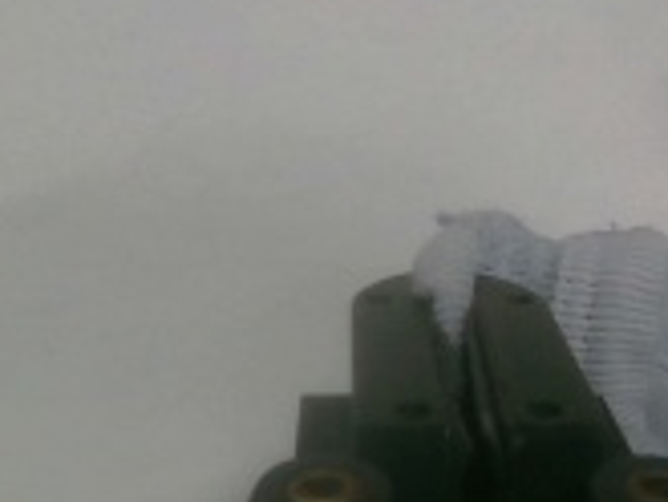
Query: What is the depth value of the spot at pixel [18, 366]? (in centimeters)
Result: 15.9
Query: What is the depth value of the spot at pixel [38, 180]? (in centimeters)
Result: 17.4
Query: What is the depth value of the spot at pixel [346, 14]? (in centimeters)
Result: 21.2
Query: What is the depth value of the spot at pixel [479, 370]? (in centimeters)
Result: 9.2
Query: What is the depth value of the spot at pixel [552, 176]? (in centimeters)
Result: 21.2
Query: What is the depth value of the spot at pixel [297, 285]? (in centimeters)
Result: 18.1
